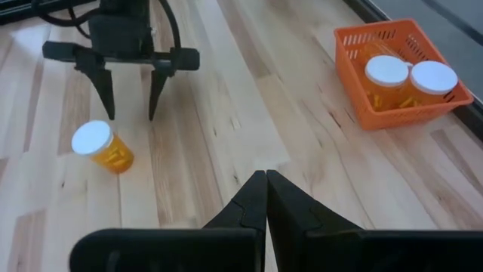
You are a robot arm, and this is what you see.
Which is it in the photo: is the basket @ x=401, y=34 to the left or to the right of the white cap @ x=93, y=136?
=> right
The white cap @ x=93, y=136 remains still. In the picture, must the basket @ x=401, y=34 travel down or up to get to it?
=> down
Does the white cap @ x=93, y=136 measure more than 0.02m in width? (yes/no)
=> yes
